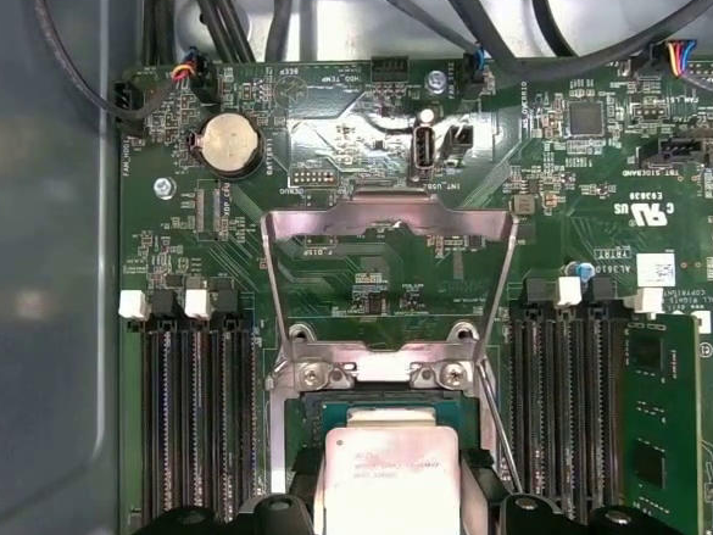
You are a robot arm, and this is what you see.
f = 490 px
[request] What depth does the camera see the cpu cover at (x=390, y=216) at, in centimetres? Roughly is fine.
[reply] 17 cm
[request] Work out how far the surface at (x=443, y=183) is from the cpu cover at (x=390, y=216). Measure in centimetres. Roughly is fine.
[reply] 2 cm
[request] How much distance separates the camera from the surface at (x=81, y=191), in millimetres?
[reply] 152 mm
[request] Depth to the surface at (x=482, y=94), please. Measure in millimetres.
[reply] 168 mm
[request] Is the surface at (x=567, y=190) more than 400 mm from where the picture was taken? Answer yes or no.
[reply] no
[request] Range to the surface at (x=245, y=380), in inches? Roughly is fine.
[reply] 6 in
